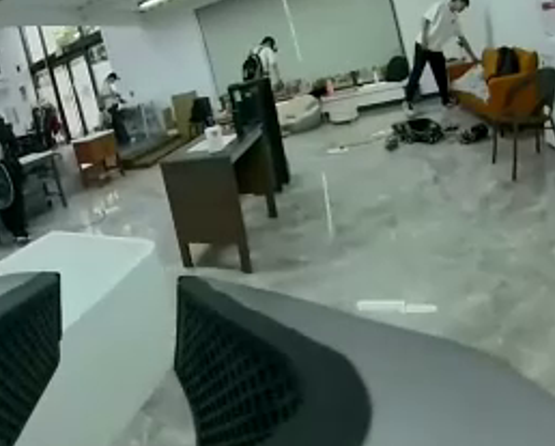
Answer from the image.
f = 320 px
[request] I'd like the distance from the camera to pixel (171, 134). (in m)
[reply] It's 5.24 m away.
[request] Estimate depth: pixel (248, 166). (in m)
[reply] Around 2.65 m.
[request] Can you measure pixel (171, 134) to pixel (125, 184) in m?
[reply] 1.37 m or so.
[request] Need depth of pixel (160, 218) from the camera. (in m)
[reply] 3.09 m.
